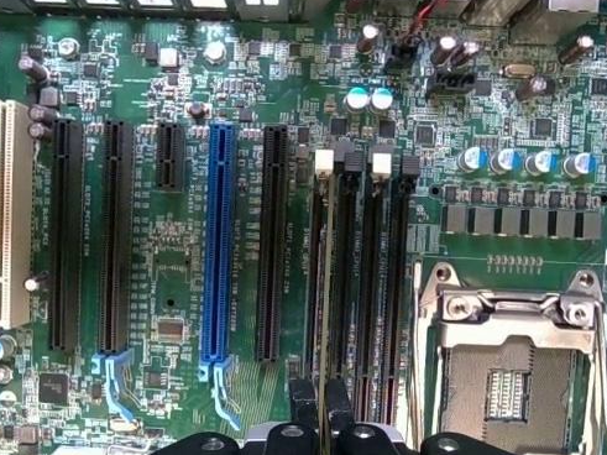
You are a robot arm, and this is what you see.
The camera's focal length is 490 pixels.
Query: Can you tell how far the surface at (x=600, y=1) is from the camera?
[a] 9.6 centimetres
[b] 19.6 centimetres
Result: [b]
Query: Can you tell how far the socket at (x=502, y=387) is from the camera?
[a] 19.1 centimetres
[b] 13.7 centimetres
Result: [a]
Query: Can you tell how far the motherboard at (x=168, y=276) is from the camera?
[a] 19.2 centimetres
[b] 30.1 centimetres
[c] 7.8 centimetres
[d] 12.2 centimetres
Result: [a]
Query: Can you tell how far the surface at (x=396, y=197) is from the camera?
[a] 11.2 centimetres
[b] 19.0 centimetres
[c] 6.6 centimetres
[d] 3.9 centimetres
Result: [b]
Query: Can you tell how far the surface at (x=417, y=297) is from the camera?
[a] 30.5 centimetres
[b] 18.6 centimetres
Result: [b]
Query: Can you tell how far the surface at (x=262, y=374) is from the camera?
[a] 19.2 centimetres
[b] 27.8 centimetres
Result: [a]
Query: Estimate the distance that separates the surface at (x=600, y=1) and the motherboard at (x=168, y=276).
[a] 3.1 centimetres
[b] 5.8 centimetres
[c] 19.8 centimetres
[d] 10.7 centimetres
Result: [c]
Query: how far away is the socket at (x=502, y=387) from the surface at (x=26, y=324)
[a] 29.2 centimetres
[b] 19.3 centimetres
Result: [b]
